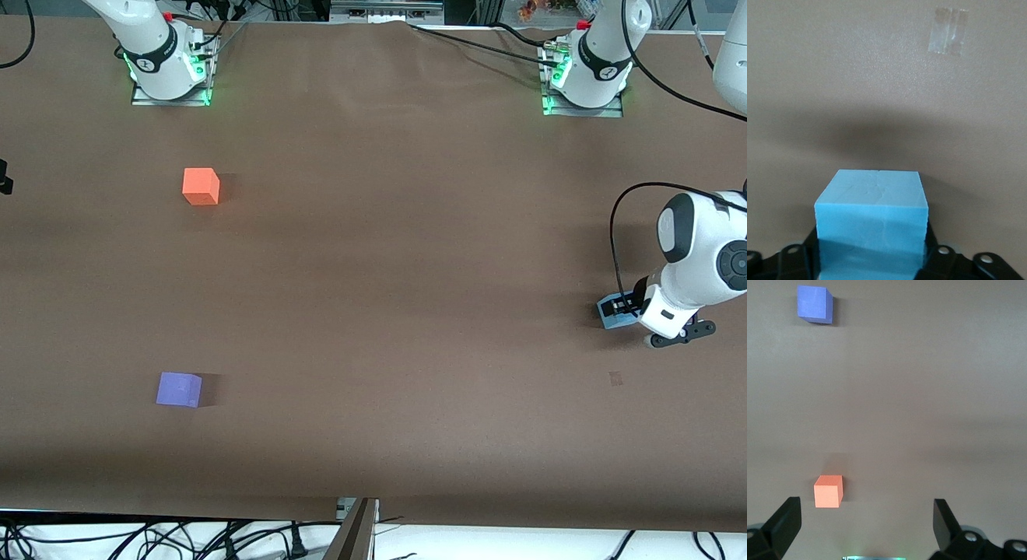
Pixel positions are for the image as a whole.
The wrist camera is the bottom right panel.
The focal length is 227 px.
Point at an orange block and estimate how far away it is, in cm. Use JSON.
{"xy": [827, 491], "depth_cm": 56.8}
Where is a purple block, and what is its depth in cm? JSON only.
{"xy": [814, 304], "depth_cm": 46.8}
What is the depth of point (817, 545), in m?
0.673
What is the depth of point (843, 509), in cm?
64.5
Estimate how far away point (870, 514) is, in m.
0.648
